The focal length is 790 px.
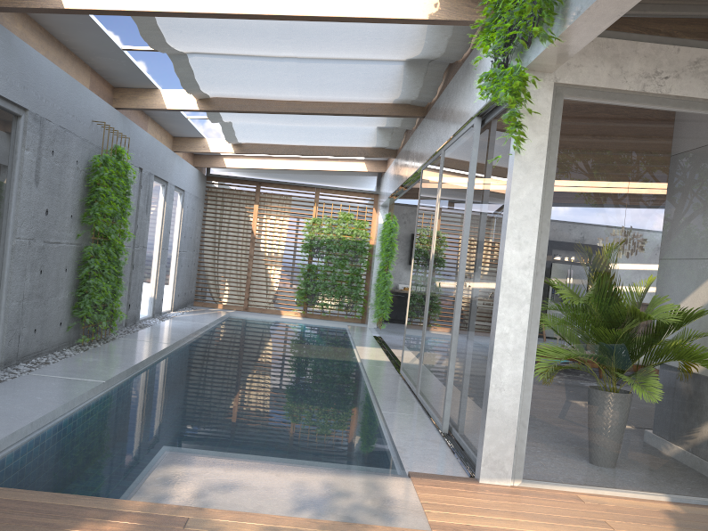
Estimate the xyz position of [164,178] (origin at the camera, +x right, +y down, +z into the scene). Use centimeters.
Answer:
(-334, -153, 1382)

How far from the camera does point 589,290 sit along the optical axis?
5266 millimetres

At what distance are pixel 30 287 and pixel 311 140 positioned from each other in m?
6.88

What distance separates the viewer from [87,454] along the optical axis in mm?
5125

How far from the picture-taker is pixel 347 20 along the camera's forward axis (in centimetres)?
650

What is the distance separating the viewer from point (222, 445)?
5.78 m

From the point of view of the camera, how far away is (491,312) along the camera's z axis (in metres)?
5.81

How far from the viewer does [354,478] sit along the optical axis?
4.96 meters

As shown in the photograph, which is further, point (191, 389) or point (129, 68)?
point (129, 68)

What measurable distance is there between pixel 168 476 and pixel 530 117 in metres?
3.19

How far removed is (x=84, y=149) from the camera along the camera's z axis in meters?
9.18

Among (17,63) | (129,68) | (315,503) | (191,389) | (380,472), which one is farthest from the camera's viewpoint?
(129,68)

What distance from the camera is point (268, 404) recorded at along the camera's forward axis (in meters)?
7.54

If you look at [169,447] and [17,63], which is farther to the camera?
[17,63]

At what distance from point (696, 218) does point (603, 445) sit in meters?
1.62

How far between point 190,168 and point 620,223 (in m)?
12.3

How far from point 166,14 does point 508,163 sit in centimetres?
303

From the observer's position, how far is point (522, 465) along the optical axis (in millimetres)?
5213

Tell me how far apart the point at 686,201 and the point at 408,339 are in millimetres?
5103

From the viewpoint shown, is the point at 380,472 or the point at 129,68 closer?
the point at 380,472

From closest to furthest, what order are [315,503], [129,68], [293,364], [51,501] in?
1. [51,501]
2. [315,503]
3. [129,68]
4. [293,364]

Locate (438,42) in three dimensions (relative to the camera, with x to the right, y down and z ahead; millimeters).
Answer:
(795, -2100, 7479)

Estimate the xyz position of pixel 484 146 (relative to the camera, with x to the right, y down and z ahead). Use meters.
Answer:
(1.11, -1.01, 6.77)
